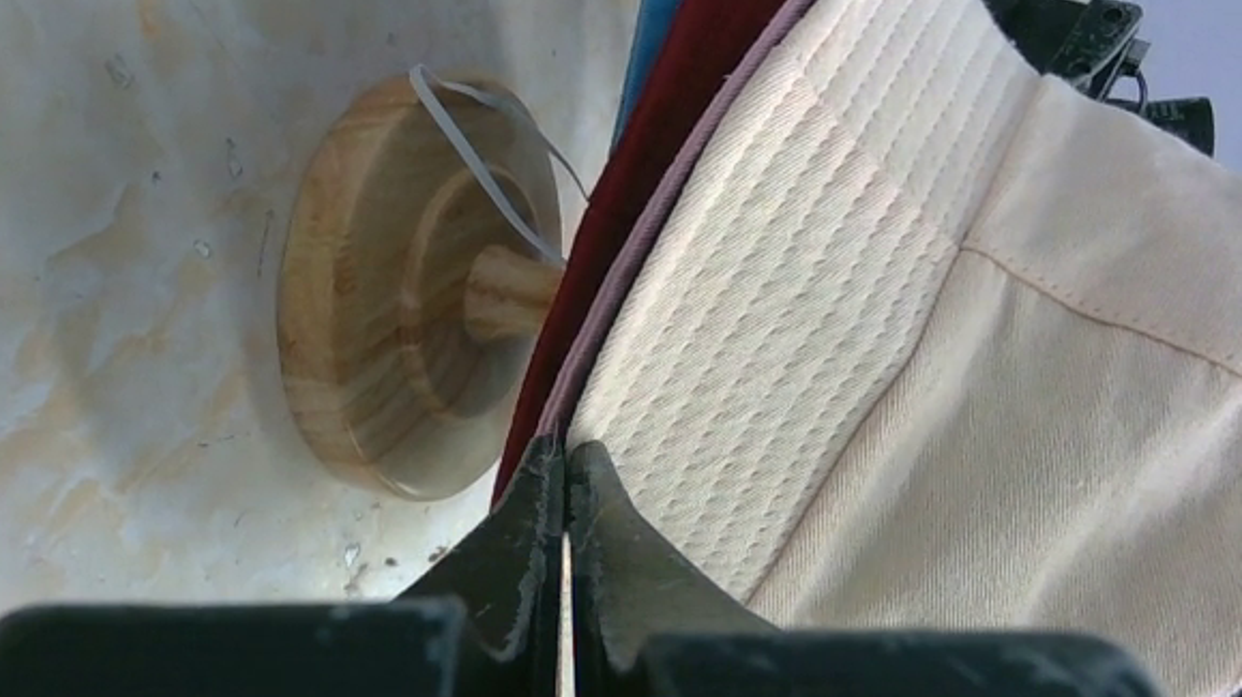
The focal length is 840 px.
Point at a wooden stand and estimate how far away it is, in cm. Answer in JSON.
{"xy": [385, 288], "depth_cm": 25.9}
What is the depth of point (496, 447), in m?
0.341
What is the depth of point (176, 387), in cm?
21.9
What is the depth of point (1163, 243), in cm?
19.3
